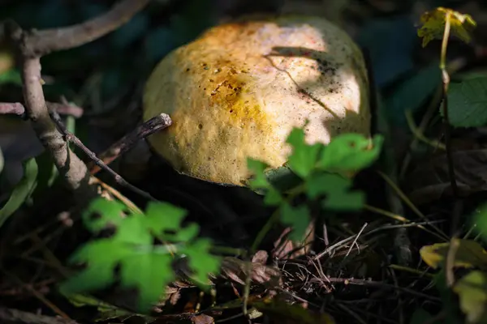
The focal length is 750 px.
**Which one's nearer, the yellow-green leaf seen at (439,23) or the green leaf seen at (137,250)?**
The green leaf

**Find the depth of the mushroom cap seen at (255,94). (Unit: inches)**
14.9 inches

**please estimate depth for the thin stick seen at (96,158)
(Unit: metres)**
0.378 metres

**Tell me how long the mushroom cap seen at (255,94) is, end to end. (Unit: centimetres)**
11.8 centimetres

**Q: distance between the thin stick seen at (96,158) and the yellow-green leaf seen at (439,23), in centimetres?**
18.9 centimetres

